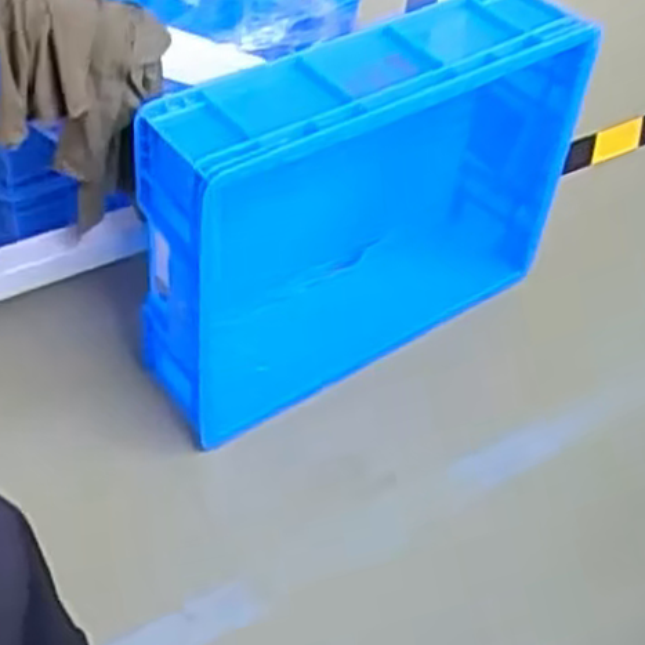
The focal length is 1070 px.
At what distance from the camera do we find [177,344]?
910 mm

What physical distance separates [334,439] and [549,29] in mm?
392

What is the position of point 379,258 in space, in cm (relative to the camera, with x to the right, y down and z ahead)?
(5.6, -6.3, 105.6)

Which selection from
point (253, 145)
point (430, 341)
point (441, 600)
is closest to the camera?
point (253, 145)

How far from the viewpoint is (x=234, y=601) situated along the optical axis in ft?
2.76

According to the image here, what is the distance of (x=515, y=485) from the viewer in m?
0.95

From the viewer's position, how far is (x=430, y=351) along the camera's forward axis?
100.9 cm

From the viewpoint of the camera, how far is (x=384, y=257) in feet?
3.44

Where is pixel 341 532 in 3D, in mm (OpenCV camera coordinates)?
(16, 179, 926)

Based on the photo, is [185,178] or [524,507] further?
[524,507]

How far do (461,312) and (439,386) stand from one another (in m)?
0.11

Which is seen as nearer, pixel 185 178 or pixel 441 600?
pixel 185 178

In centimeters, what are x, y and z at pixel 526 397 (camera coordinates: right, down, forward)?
(18.7, 6.8, 99.2)

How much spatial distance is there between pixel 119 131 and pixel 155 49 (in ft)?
0.29

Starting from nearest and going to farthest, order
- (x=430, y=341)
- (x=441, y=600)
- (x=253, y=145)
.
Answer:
1. (x=253, y=145)
2. (x=441, y=600)
3. (x=430, y=341)

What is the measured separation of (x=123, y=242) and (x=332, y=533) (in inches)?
12.11

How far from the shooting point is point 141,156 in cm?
80.7

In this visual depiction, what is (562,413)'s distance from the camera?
991mm

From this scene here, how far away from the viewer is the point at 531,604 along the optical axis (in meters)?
0.91

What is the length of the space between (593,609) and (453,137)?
1.491 ft

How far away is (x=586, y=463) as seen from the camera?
96.3 centimetres

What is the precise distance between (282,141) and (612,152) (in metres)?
0.64
